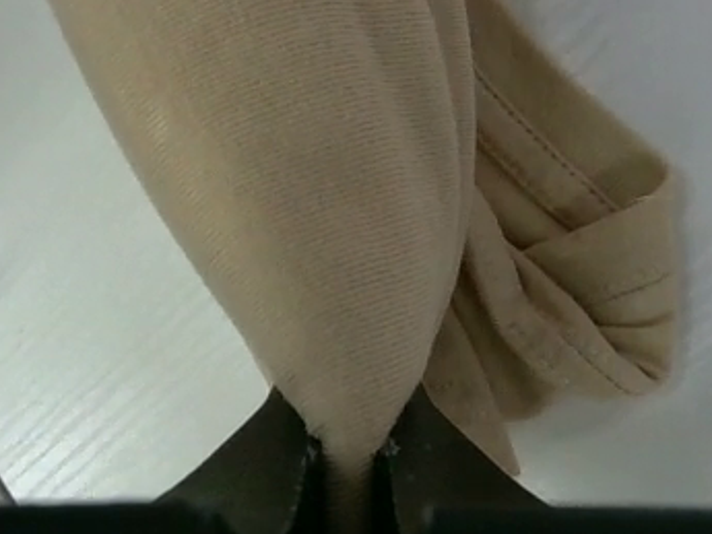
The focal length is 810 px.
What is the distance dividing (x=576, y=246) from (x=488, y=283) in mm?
21

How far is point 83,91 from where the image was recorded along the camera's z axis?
22.1 cm

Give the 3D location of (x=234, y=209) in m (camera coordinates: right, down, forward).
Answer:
(-0.016, -0.007, 0.104)

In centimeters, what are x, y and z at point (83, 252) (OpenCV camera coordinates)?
(-7.6, -0.4, 22.5)

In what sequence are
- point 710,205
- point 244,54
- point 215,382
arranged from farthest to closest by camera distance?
point 215,382 > point 710,205 > point 244,54

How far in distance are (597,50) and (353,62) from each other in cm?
8.8

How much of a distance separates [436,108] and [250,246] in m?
0.035

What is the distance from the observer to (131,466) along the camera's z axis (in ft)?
0.738

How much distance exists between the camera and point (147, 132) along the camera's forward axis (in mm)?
107

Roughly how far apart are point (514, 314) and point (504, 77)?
0.052 metres

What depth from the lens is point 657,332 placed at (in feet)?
0.559

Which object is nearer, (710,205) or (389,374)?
(389,374)

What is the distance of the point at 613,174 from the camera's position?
0.172m

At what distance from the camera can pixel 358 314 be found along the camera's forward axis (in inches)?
4.10

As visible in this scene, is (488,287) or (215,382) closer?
(488,287)

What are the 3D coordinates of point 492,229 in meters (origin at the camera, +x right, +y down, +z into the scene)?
(0.029, -0.008, 0.173)

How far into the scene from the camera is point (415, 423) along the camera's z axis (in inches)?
4.10

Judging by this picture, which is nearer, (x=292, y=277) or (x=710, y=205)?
(x=292, y=277)

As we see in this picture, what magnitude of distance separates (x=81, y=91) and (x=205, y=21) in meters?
0.134

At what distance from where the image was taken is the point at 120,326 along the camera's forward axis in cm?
22.3

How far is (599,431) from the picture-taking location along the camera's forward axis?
0.588 feet

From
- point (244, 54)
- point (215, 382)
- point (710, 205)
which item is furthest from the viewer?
point (215, 382)

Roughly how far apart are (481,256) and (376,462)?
82 millimetres
